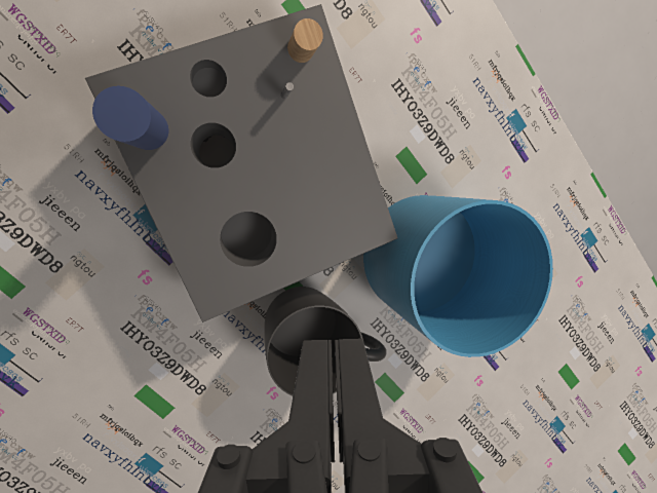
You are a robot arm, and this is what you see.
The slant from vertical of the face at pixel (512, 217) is 0°.
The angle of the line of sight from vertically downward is 17°.
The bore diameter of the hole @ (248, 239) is 0.04 m.
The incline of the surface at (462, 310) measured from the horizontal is 89°.
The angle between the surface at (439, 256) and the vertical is 90°.
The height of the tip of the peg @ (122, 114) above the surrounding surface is 0.06 m.
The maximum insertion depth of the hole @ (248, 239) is 0.03 m.
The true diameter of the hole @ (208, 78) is 0.02 m.
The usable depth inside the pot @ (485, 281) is 0.09 m.
